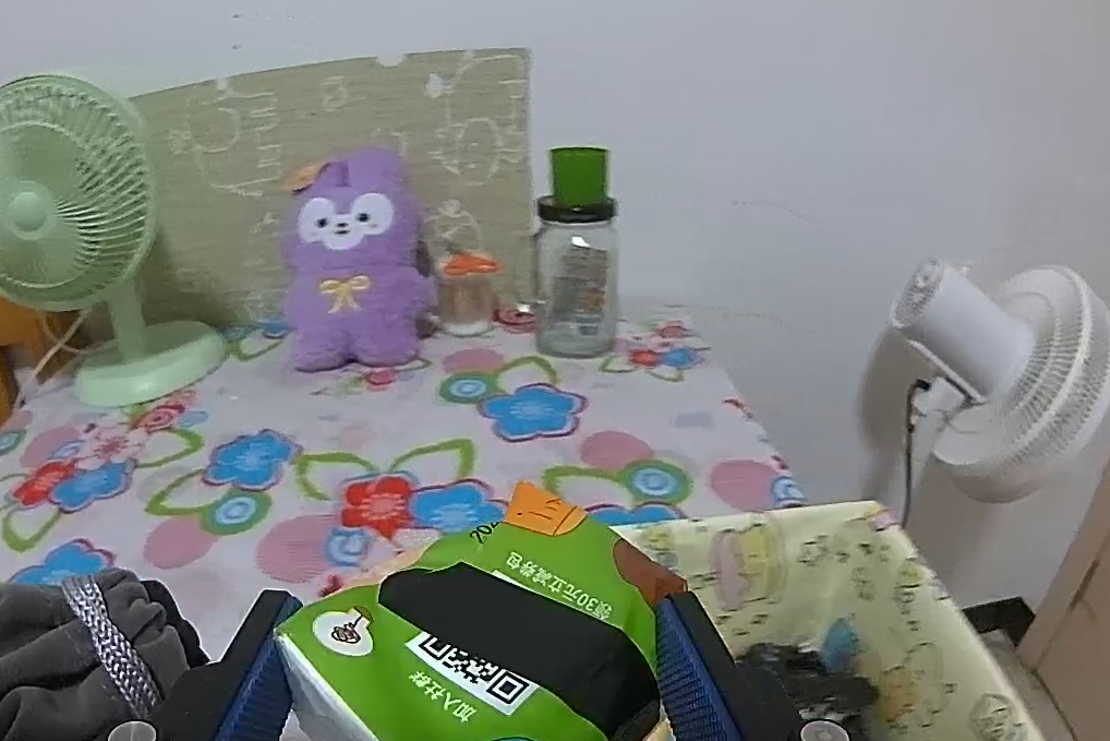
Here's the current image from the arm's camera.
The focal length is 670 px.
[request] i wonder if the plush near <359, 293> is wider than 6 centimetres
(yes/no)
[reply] yes
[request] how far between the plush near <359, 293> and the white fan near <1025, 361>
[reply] 68.8 centimetres
